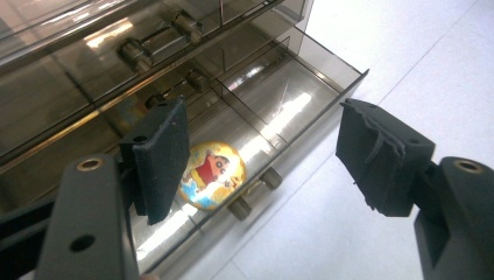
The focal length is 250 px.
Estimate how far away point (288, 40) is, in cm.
20.1
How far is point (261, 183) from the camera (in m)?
0.15
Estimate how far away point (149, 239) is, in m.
0.14
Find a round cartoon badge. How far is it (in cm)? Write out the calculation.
Location: (213, 177)
Endpoints: (184, 198), (234, 149)
Size in pixels = √((234 − 184)² + (198 − 149)²) = 70 px
Actual size ≈ 4.4 cm
Distance from the camera = focal length × actual size ÷ size in pixels = 250 × 4.4 ÷ 70 = 15.7 cm
